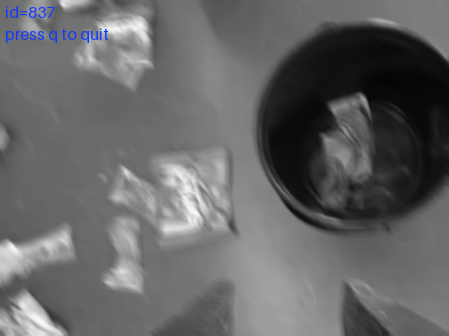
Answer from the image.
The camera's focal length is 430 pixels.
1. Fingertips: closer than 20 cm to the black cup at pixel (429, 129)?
No
